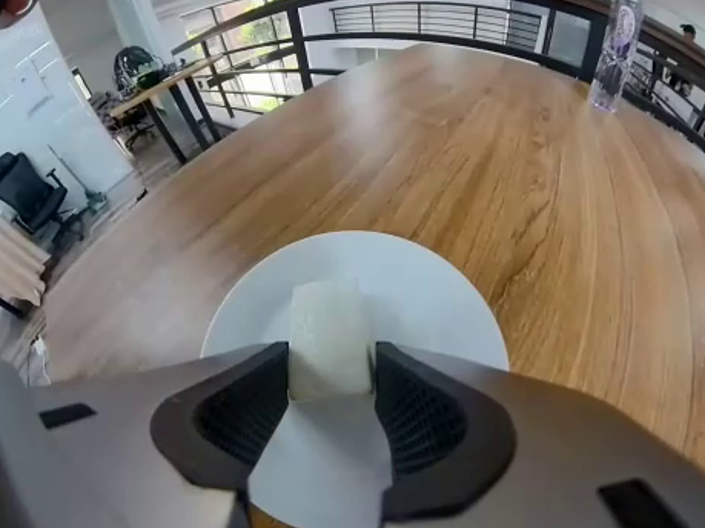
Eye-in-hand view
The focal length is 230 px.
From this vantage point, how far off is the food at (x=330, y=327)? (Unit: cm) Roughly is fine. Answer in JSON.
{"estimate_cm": 10}
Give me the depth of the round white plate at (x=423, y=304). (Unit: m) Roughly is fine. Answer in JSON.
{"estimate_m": 0.11}
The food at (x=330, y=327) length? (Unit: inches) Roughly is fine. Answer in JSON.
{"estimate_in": 2}
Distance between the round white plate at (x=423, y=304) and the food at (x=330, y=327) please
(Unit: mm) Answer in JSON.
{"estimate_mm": 49}
